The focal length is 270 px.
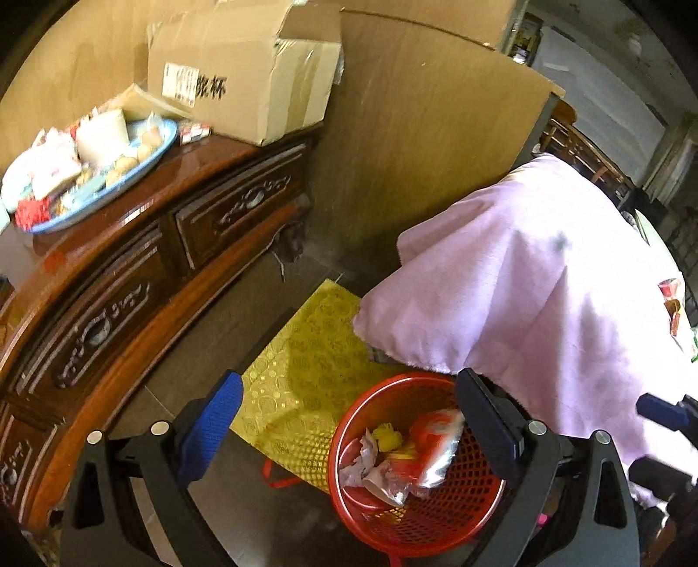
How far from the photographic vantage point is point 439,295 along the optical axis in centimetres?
25.1

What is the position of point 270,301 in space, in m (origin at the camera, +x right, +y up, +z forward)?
(-0.207, -0.012, 0.685)

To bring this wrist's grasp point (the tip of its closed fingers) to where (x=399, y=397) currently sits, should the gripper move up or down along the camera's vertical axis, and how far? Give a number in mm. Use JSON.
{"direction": "down", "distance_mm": 90}

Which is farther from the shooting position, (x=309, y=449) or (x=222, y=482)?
(x=222, y=482)

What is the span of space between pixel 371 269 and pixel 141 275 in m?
0.588

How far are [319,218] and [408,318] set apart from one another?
21.07 inches

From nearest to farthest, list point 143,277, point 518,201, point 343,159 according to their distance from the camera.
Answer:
point 518,201, point 143,277, point 343,159

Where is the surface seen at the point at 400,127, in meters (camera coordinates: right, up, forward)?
(0.101, 0.342, 0.458)

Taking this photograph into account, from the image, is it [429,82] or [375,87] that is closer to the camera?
[429,82]

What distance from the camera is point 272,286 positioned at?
71.1 centimetres

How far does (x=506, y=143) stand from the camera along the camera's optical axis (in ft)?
1.236

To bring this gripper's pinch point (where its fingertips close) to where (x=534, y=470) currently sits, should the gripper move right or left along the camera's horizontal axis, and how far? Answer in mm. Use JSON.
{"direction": "right", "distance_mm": 48}

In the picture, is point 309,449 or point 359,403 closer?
point 359,403

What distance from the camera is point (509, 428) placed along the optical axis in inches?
2.62

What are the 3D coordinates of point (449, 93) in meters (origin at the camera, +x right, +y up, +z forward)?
(0.182, 0.372, 0.365)

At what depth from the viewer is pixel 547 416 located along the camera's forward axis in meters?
0.198

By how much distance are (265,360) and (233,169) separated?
12.47 inches

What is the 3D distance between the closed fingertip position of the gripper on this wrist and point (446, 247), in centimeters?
17.6

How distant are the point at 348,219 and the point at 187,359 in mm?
537

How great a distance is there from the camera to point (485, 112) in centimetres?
35.6

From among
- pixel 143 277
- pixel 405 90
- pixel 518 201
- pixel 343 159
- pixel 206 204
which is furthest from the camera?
pixel 343 159

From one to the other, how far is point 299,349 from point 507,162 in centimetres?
52.3

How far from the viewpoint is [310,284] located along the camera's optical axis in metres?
0.741

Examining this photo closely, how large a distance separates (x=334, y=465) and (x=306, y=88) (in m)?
0.513

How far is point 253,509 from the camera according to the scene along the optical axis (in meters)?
0.395

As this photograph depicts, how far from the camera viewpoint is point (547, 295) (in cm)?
19.6

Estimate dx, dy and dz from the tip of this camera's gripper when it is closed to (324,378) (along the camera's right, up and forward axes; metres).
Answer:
(-0.042, -0.104, 0.311)
